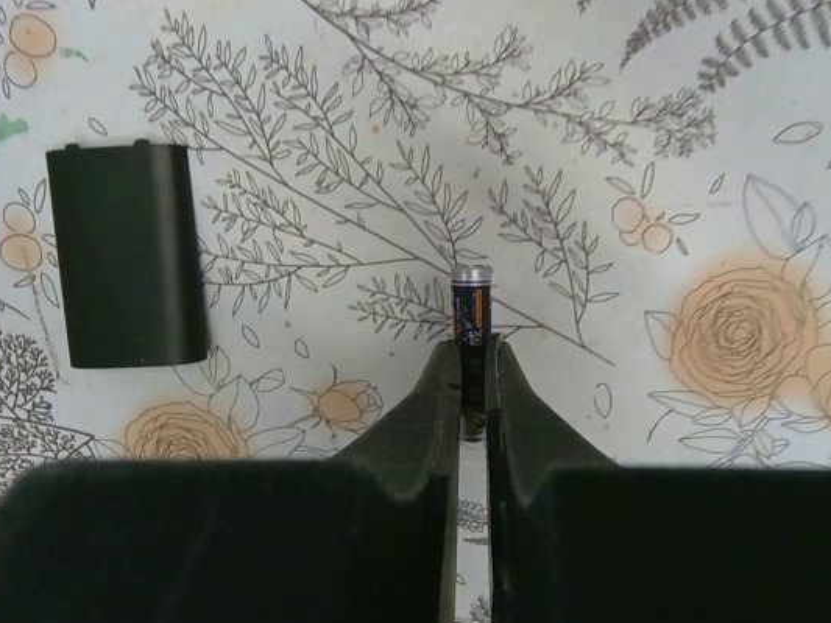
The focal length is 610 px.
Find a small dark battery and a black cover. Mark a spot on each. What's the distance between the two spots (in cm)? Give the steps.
Small dark battery: at (470, 279), depth ≈ 14.4 cm
Black cover: at (123, 201), depth ≈ 16.6 cm
Gap in the image plane ≈ 9.8 cm
Depth gap = 16.6 - 14.4 = 2.2 cm
Total distance = sqrt(gap in the image plane^2 + depth gap^2) = sqrt(9.8^2 + 2.2^2) = 10.0 cm
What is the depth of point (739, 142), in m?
0.163
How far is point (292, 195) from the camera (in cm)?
17.1
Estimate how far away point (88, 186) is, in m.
0.166
